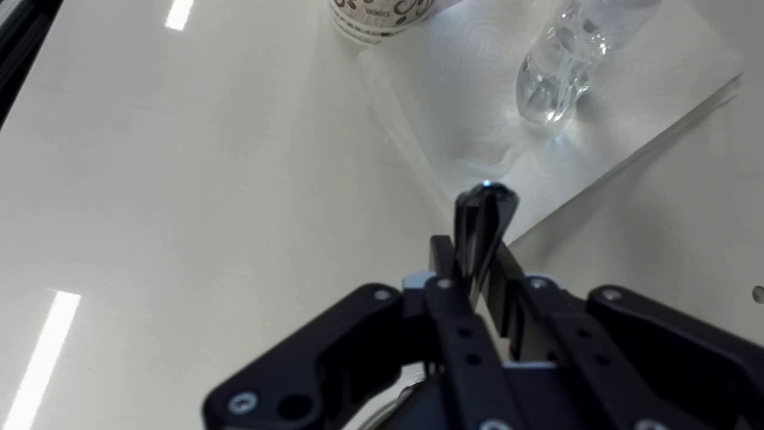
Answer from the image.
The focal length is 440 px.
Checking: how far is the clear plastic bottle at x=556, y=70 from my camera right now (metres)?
0.310
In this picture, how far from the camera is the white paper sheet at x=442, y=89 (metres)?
0.327
